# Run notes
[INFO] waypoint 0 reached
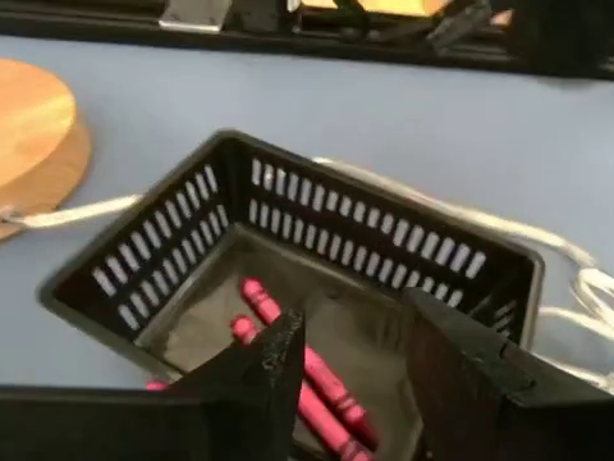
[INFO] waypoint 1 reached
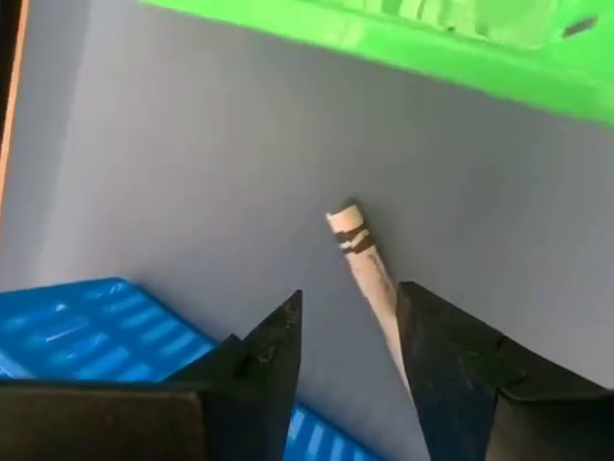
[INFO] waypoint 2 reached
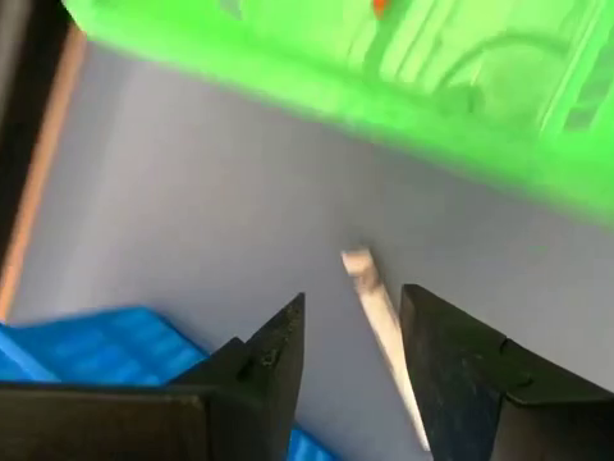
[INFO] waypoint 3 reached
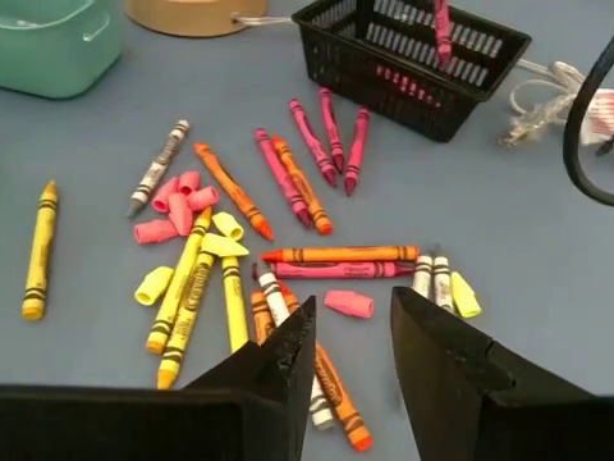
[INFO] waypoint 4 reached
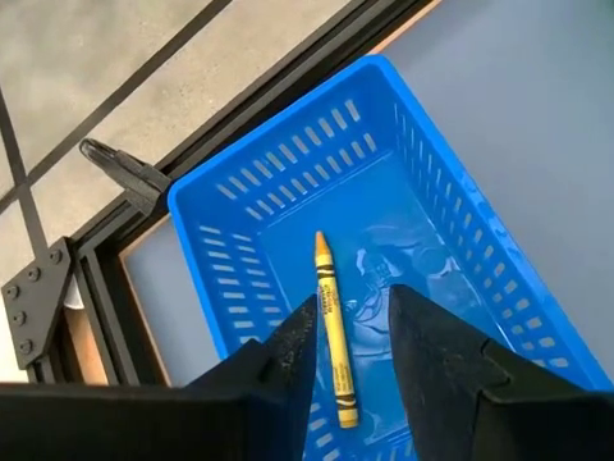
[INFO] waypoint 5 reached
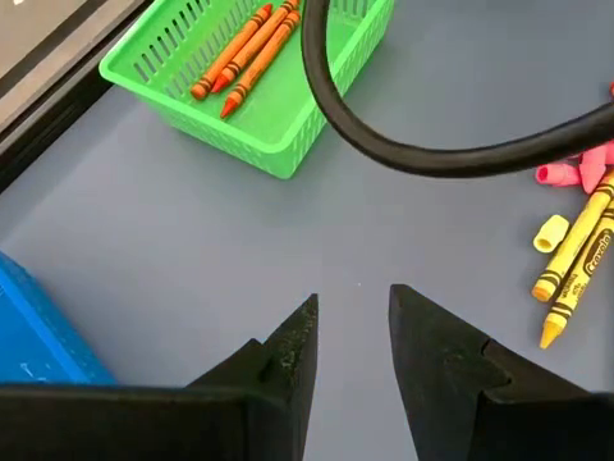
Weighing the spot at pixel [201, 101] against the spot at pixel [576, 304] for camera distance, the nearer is the spot at pixel [576, 304].
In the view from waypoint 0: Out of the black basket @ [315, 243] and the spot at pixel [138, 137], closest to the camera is the black basket @ [315, 243].
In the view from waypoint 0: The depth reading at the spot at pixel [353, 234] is 0.20 m.
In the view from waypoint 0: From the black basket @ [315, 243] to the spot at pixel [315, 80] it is 0.17 m.
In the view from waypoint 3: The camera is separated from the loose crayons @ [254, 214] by 0.25 m.
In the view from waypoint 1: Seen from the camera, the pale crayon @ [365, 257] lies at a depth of 0.12 m.
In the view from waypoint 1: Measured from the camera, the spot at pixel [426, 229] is 0.11 m away.
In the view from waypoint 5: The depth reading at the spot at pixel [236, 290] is 0.22 m.
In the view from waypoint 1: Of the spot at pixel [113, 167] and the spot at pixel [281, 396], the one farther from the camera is the spot at pixel [113, 167].
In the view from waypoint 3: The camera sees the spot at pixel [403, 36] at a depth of 0.37 m.
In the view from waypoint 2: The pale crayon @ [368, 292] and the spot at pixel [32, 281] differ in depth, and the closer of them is the pale crayon @ [368, 292].
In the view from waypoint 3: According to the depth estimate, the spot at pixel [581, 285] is 0.25 m from the camera.
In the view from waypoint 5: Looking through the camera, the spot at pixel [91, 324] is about 0.22 m away.
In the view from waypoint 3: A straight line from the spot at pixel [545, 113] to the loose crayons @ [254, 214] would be 0.23 m long.
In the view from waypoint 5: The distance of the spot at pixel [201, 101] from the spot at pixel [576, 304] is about 0.24 m.
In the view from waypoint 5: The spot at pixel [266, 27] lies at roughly 0.27 m from the camera.
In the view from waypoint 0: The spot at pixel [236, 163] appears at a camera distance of 0.21 m.
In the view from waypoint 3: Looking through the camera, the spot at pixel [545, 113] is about 0.31 m away.
